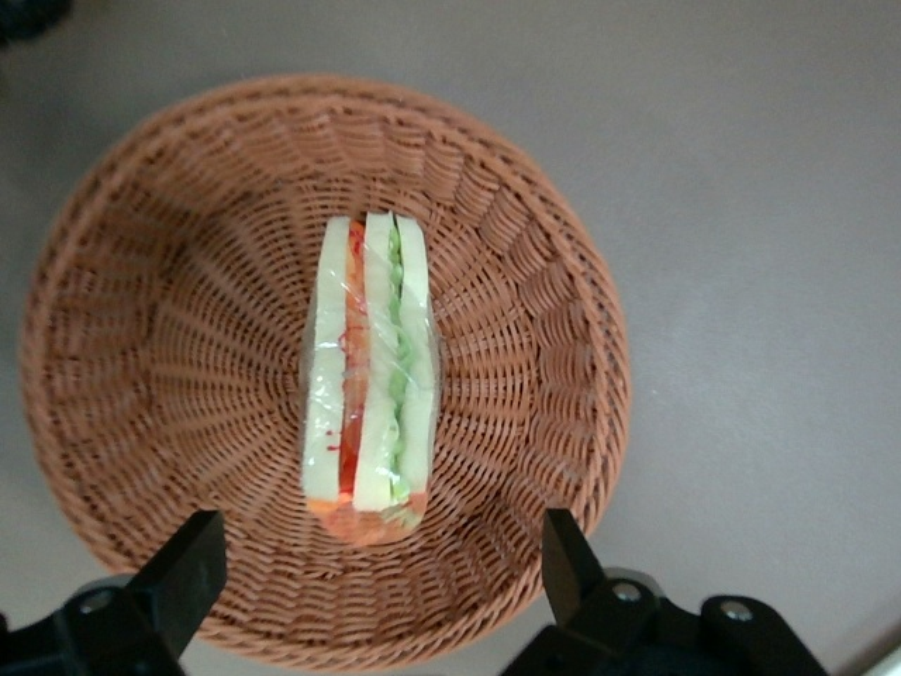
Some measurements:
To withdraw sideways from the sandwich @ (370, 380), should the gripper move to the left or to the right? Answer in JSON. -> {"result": "right"}
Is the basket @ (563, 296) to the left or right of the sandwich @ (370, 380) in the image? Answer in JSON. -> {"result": "right"}
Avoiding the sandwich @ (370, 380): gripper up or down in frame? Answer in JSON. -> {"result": "down"}
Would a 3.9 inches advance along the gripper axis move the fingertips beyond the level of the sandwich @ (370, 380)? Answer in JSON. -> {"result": true}
